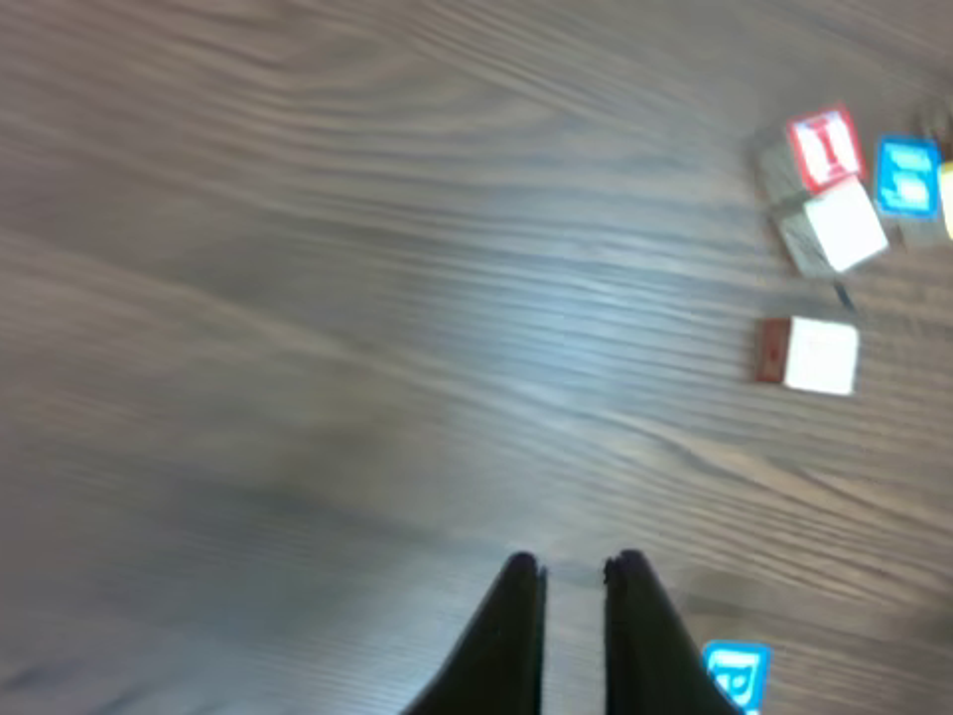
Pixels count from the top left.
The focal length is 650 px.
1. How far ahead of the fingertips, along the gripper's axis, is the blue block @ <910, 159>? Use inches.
8.6
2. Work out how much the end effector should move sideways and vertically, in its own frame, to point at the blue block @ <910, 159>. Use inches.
right by 5.9 / up by 1.1
